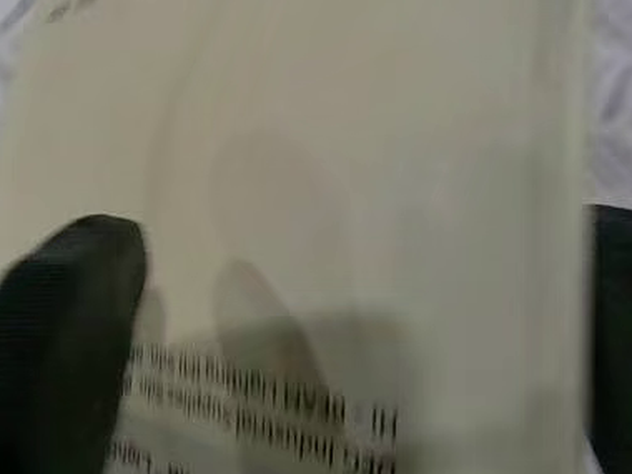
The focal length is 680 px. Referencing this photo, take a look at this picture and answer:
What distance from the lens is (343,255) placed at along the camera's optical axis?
0.109 metres

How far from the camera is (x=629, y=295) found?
7.4 cm

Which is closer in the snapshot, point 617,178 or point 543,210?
point 543,210

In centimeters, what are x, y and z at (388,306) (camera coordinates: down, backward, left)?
(1.0, -10.2, -1.1)

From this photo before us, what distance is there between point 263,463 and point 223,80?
2.95 inches

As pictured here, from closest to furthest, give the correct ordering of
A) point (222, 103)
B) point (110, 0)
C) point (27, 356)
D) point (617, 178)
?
1. point (27, 356)
2. point (222, 103)
3. point (110, 0)
4. point (617, 178)

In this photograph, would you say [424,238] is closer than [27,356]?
No

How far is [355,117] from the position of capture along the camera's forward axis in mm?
111

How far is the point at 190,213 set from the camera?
0.137 m

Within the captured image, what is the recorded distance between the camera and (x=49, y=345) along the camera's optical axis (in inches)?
2.61

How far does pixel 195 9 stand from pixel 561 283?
0.353ft

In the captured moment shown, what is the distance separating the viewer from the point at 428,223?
10.0 cm

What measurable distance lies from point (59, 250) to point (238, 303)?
46 millimetres

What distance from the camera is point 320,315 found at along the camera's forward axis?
0.111m

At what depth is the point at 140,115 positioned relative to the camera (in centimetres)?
15.9

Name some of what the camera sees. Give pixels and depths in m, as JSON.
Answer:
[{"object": "flat cream packet", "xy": [323, 83], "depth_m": 0.117}]

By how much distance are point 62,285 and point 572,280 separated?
0.059 metres

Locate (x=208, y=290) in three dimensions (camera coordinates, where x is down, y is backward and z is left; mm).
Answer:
(10, -129, 21)
